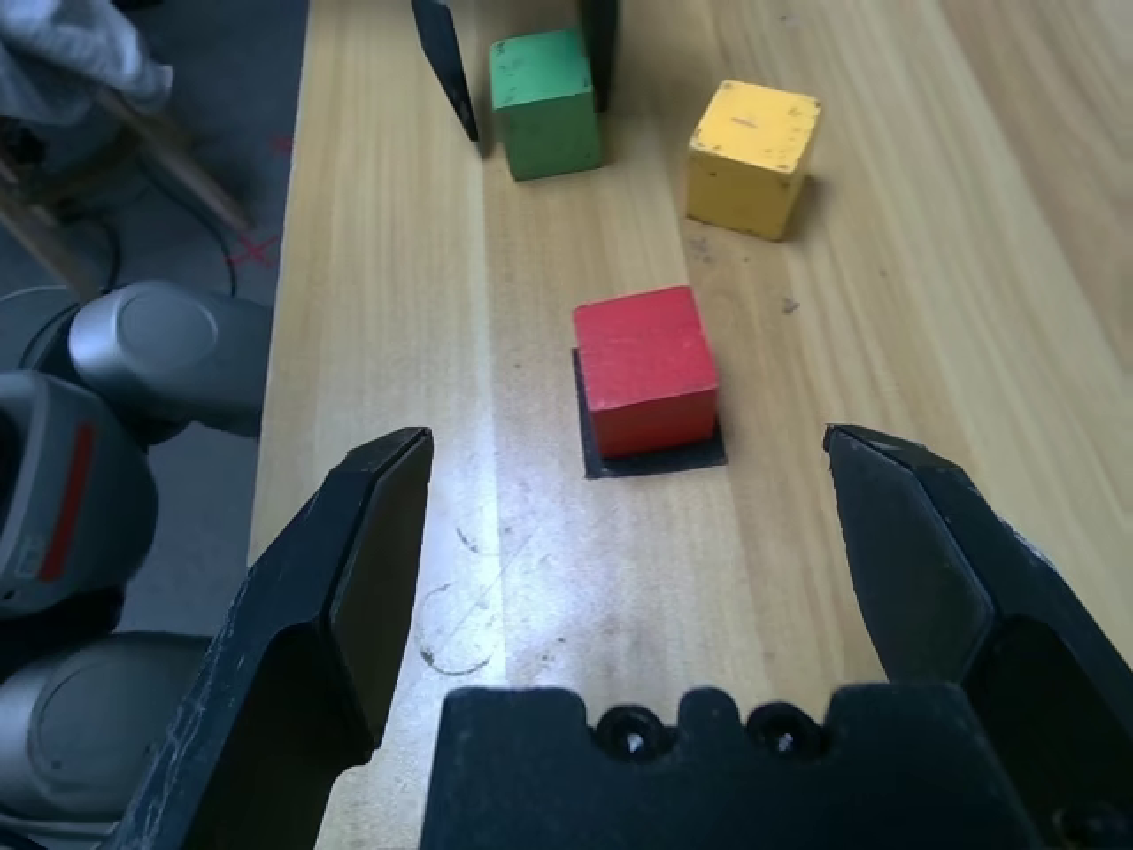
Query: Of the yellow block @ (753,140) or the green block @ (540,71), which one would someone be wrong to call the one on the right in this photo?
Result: the green block
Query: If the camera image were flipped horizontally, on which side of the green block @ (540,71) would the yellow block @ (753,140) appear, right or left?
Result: left
